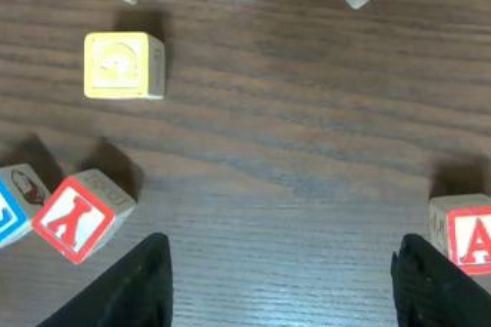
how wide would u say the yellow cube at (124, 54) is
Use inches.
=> 1.5 inches.
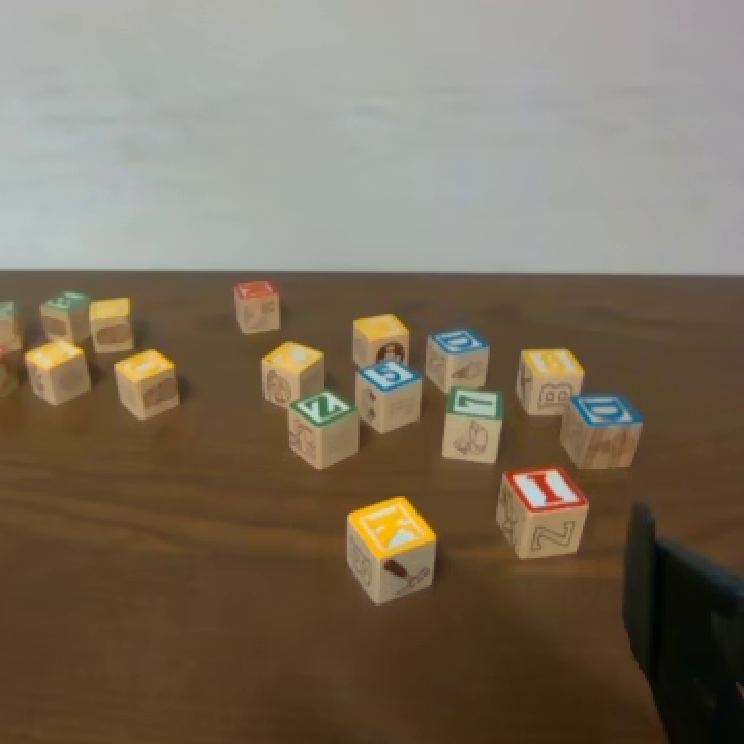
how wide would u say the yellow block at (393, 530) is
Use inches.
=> 1.1 inches.
